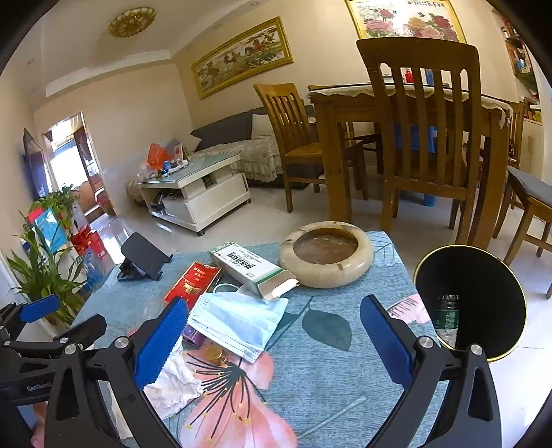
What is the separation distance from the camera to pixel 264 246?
0.386m

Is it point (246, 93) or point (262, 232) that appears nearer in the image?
point (262, 232)

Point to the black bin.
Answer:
(483, 296)

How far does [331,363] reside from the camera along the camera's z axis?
0.600 feet

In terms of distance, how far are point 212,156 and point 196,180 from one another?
0.475 metres

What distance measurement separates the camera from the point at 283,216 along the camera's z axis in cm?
147.9

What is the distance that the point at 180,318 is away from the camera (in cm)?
10.0

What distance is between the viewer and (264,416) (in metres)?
0.146

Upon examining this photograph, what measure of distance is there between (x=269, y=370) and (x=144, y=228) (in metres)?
2.327

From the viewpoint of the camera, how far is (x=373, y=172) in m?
1.855

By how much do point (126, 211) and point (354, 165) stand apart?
3.318 m

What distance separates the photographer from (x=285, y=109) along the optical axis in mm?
1251

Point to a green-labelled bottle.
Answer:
(447, 319)

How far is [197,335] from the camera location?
229 mm

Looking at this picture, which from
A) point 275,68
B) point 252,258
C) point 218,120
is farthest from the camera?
point 218,120

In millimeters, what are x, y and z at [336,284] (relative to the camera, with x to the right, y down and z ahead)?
(81, 60, 257)

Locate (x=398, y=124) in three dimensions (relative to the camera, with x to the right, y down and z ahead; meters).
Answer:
(0.455, -0.406, 0.584)

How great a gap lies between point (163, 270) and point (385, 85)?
0.855m

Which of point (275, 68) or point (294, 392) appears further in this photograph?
point (275, 68)
